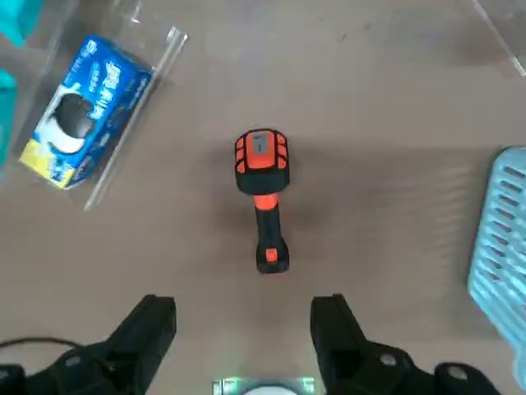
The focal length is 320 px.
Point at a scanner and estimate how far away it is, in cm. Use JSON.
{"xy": [265, 197], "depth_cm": 40.3}
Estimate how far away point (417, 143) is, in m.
0.458
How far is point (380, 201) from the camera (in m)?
0.488
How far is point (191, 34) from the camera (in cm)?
41.3
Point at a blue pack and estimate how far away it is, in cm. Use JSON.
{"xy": [86, 112], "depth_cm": 36.1}
